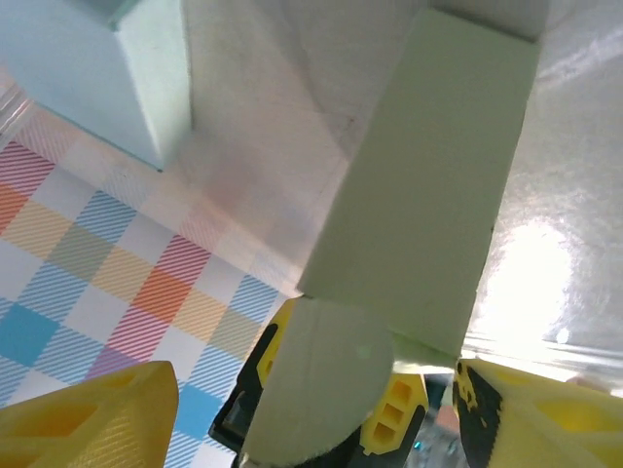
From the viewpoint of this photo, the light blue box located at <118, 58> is 6 in away.
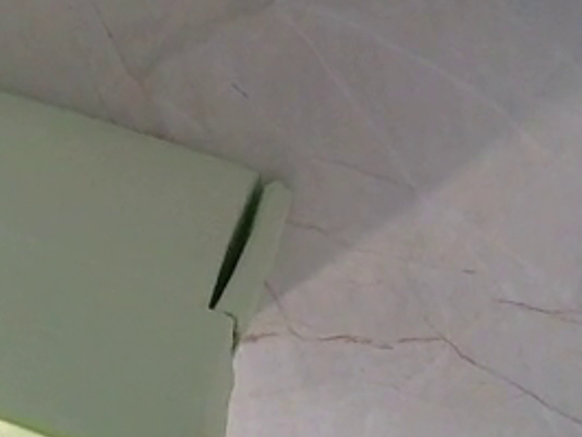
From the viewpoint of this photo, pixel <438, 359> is 8 in away.
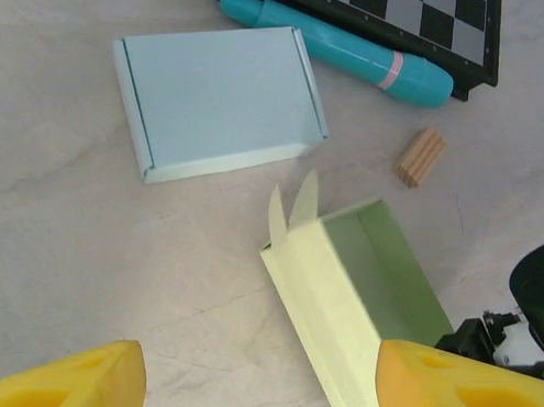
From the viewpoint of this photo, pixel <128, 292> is 13 in away.
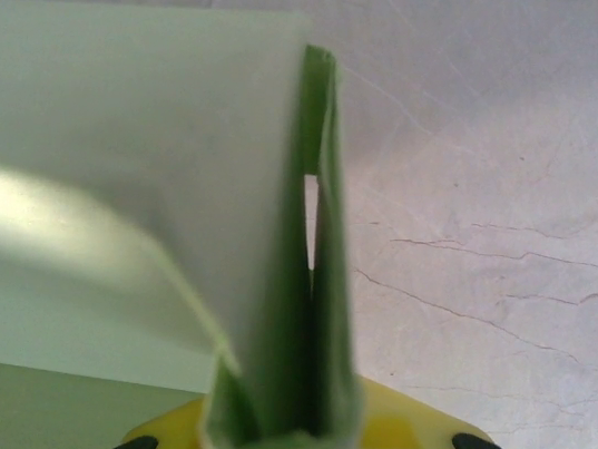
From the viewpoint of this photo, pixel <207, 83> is 5 in away.
